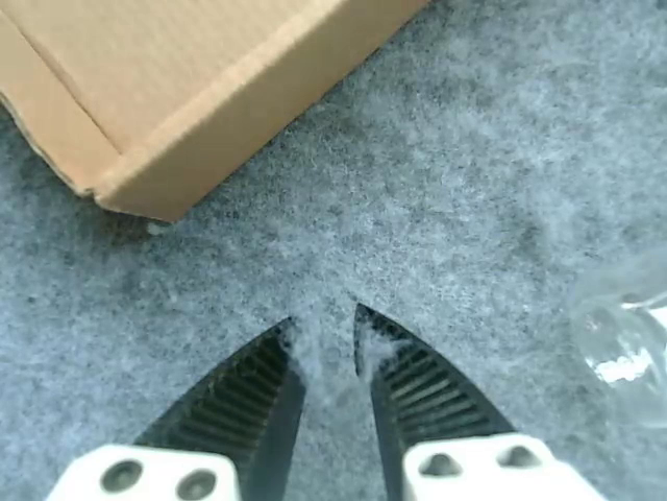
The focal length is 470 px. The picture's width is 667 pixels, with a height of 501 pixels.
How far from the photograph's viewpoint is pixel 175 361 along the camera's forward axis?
133 millimetres

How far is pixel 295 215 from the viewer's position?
0.13 meters

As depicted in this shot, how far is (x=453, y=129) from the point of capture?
0.13 meters

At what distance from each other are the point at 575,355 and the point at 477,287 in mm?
32

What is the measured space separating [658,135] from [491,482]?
0.11m

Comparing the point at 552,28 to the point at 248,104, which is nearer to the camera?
the point at 248,104

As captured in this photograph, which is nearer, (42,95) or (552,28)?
(42,95)

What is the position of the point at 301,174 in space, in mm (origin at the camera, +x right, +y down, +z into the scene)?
(-9, -22, 135)

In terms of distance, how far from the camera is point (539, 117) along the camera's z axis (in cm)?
13.2

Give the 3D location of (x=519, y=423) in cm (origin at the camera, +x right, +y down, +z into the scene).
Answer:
(5.1, 4.7, 12.8)

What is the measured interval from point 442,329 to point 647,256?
59mm

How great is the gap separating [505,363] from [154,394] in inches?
3.86

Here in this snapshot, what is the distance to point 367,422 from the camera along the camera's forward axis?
0.13m

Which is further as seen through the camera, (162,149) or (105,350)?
(105,350)

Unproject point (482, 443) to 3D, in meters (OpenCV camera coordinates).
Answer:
(0.025, 0.032, 0.078)

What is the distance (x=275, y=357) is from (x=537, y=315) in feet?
0.24

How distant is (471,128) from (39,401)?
14.5 cm

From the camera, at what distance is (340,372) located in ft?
0.43

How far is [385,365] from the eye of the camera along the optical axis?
0.350ft

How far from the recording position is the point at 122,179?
0.309 ft

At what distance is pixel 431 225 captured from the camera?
0.13 m
